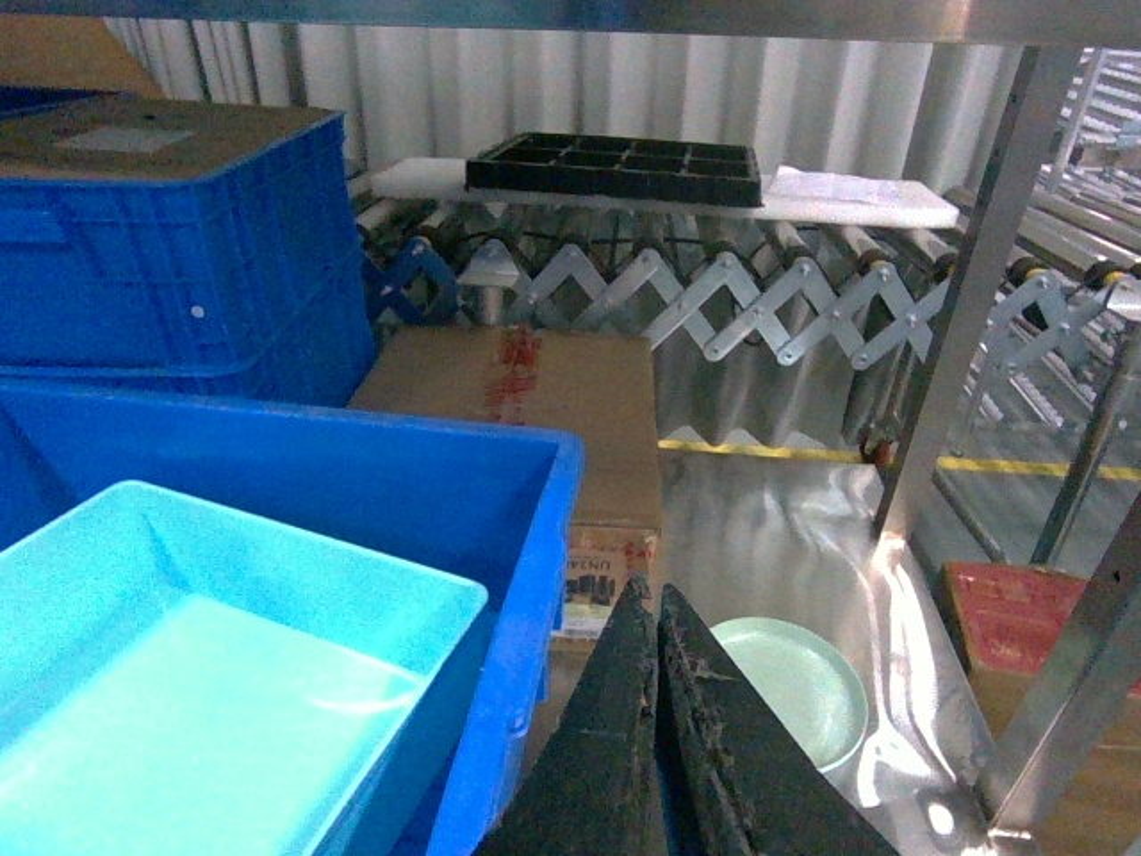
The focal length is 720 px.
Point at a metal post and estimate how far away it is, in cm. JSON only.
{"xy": [1043, 75], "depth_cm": 65.5}
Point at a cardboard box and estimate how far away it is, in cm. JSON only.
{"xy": [583, 384], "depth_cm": 93.0}
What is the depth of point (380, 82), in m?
1.52
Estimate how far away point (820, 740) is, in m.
0.71
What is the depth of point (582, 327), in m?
1.08
